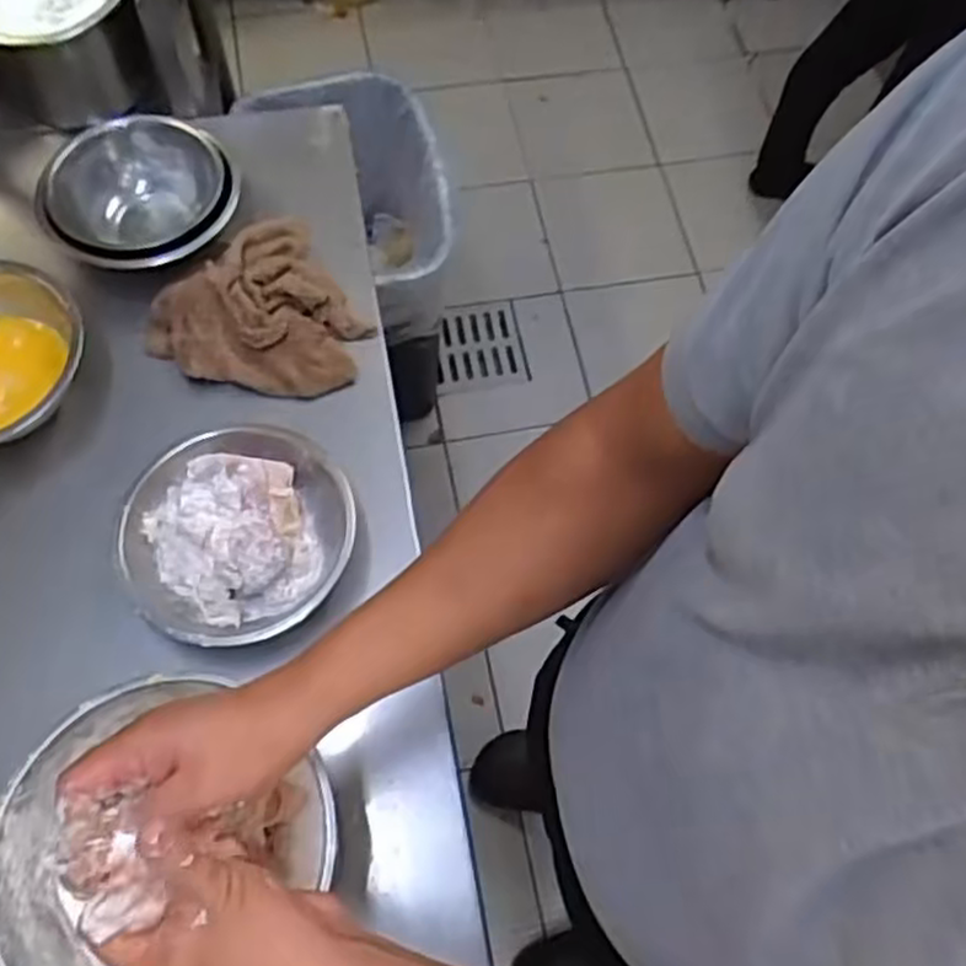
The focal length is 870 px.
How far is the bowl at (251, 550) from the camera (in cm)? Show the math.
Endpoints: (117, 536), (356, 536)
True span ≈ 18.6 cm
Span in pixels = 356 - 117 = 239 px
Depth = focal length × true span / span in pixels = 870 × 18.6 / 239 = 67.7 cm
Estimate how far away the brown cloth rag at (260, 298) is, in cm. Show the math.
Endpoints: (146, 329), (375, 329)
True span ≈ 20.4 cm
Span in pixels = 375 - 146 = 229 px
Depth = focal length × true span / span in pixels = 870 × 20.4 / 229 = 77.5 cm
